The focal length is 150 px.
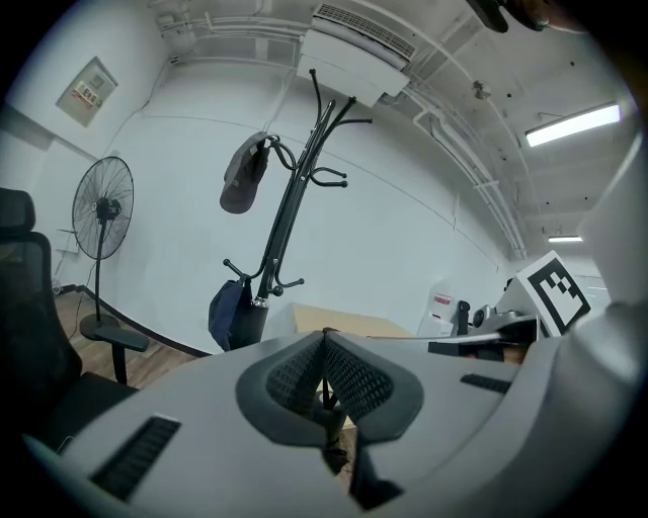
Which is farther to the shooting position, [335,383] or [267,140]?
[267,140]

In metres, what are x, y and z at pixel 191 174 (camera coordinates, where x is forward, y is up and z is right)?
(0.994, 0.730, -1.156)

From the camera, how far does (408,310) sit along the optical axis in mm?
1636

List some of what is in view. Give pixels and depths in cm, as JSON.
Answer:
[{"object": "coat rack", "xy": [288, 202], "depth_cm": 41.6}, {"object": "umbrella", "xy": [231, 314], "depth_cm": 37.0}]

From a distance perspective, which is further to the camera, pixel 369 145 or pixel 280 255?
pixel 369 145

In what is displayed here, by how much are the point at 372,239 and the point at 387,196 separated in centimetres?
51.4

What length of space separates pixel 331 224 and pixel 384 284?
2.709ft

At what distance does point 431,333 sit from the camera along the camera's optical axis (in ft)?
4.965

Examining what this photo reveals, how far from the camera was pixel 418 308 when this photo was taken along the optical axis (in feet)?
5.524

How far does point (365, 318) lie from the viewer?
139.0 cm

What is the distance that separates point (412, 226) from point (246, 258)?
5.740 feet

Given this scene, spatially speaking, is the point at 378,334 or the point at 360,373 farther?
the point at 378,334

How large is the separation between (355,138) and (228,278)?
1.863 meters

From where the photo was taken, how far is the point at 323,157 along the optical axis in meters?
1.307

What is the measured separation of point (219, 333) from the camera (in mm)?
364

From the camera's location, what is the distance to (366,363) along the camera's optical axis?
6.6 cm

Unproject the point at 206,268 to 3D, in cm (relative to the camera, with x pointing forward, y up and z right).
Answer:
(107.0, -9.0, -96.2)

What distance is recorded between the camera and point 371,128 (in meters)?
1.430
